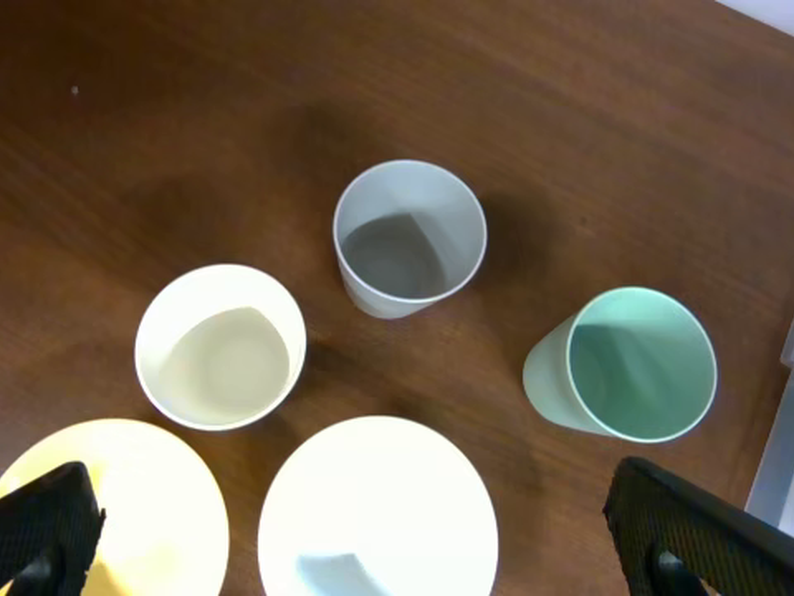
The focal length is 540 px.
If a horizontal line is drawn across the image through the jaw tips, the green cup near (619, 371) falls above it.
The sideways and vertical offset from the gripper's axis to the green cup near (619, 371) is 0.16 meters to the right and 0.11 meters down.
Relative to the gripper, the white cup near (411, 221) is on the right.
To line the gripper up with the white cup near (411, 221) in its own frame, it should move 0.03 meters to the right and 0.03 meters down.
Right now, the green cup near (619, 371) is 0.29 meters from the gripper tips.
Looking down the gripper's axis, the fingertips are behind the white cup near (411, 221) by 0.25 meters.
